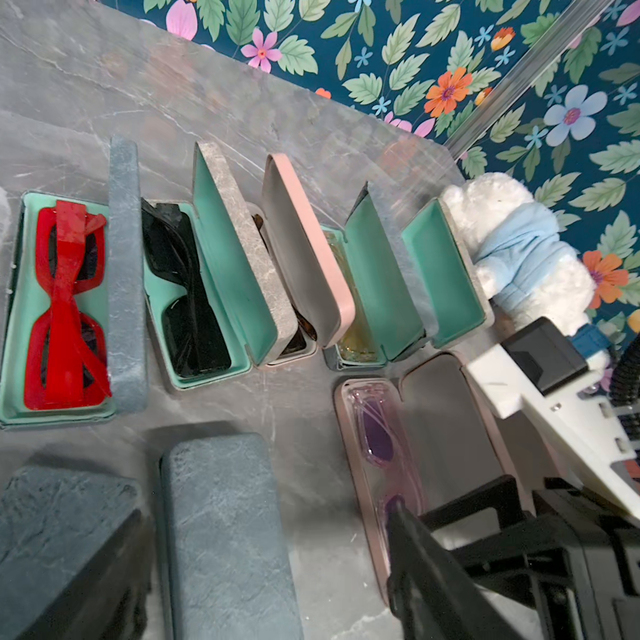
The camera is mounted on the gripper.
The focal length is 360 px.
Q: How should I move, left or right, to get my gripper in line with the case at <434, 409>?
A: Right
Q: How far would my fingertips travel in a straight line to get to the lid at <317, 285>? A rough figure will do.
A: 0.21 m
Q: How far does the hand need to go straight ahead to be even with the case at <434, 409>? A rough figure will do.
A: 0.18 m
